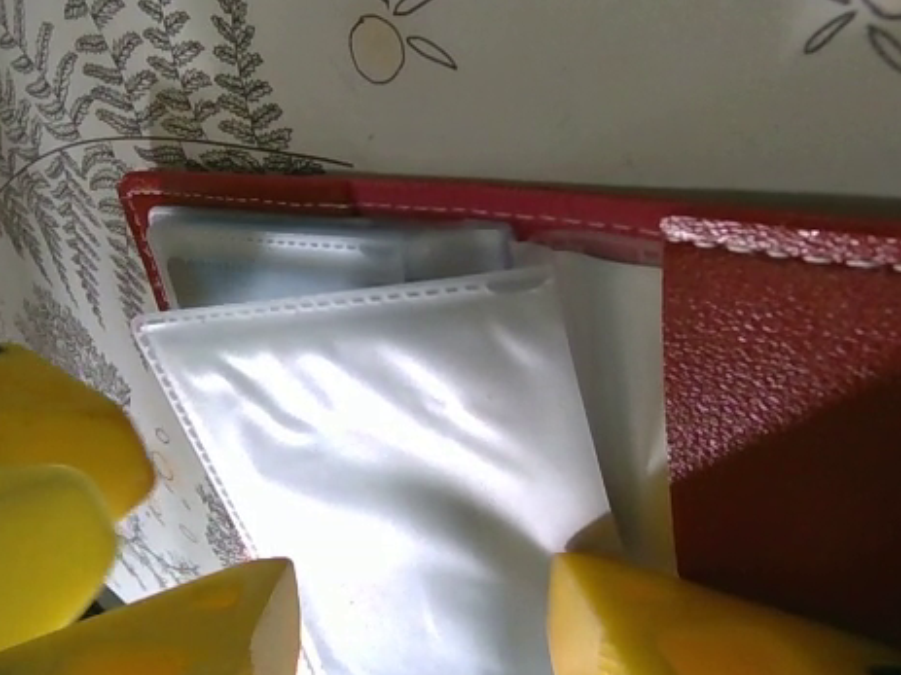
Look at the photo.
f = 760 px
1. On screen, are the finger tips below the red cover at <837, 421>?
Yes.
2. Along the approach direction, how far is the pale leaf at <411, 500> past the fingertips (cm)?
1.2
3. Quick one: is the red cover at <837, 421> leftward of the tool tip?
No.
